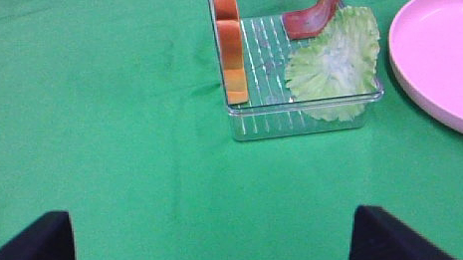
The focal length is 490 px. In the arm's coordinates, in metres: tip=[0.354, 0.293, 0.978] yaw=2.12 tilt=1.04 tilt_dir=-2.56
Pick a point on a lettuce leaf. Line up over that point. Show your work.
Lettuce leaf: pixel (335, 66)
Spot straight below the gripper: below the picture
Offset right in the picture ~ 0.114 m
Offset up in the picture ~ 0.281 m
Picture right, in the arm's axes = (cos(yaw), sin(yaw)) = (cos(2.12), sin(2.12)) = (-0.522, 0.853)
Picture up, in the arm's axes = (-sin(yaw), cos(yaw)) = (-0.853, -0.522)
Move = offset right * picture right + offset up * picture up = 0.114 * (-0.522, 0.853) + 0.281 * (-0.853, -0.522) = (-0.299, -0.049) m
Goal = tip + move = (0.354, 0.293) + (-0.299, -0.049) = (0.055, 0.244) m
Length of the move = sqrt((-0.299)**2 + (-0.049)**2) = 0.303 m
Lined up before moving (within 0.02 m)? 0.303 >= 0.02, so no
